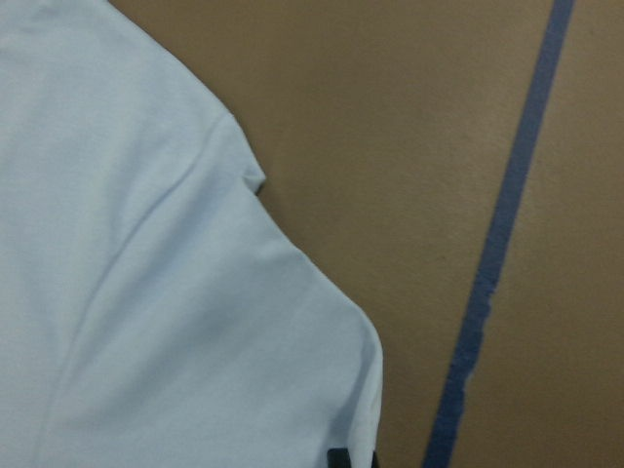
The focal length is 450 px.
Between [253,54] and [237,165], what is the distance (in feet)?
0.214

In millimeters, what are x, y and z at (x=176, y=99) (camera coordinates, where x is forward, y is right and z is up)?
(233, -70, 69)

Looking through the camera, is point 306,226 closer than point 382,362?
No

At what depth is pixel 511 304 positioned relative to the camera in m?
0.197

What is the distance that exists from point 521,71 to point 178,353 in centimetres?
21.5

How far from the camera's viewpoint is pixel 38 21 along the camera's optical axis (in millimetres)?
254

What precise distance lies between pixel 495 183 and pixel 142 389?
0.184 m

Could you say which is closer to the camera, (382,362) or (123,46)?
(382,362)

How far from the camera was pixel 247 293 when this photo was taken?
7.98 inches

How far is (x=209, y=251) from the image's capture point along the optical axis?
0.207 meters

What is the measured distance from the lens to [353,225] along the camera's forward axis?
0.211m

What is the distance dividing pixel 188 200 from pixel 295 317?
77 millimetres

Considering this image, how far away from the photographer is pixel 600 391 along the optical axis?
0.185 m

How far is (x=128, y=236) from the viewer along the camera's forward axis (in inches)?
8.47

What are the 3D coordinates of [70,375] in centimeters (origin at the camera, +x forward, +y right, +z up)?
(19.8, -10.7, -6.3)

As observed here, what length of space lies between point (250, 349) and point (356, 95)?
13.5cm

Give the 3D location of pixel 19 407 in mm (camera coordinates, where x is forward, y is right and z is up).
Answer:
(195, -128, -76)

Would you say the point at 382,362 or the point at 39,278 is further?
the point at 39,278

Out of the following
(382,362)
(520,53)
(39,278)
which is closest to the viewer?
(382,362)

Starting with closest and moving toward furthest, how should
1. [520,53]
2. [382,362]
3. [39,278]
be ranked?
[382,362]
[39,278]
[520,53]

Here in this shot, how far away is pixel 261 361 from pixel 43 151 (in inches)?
6.11

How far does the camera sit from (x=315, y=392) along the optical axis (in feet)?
0.623

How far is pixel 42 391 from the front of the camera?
197mm
